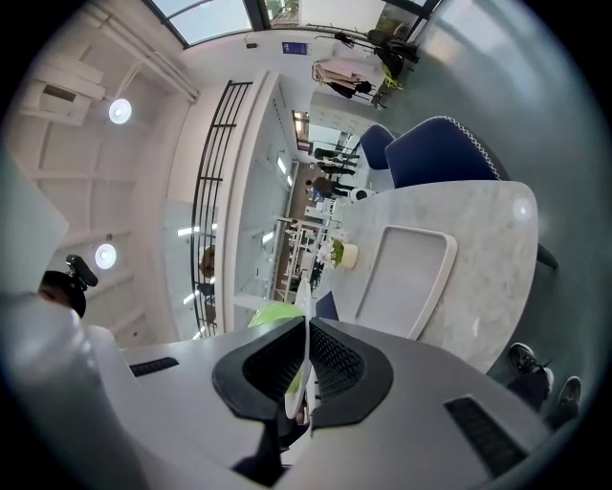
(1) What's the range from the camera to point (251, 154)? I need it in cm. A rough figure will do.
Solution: 239 centimetres.
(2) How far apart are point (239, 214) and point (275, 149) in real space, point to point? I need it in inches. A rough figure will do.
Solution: 112 inches.
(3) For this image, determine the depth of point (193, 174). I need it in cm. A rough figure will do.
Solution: 267 centimetres.
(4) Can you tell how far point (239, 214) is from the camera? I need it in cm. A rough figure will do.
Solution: 262 centimetres.
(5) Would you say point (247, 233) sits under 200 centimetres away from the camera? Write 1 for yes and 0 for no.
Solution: 0
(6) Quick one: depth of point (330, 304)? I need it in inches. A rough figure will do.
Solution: 40 inches.
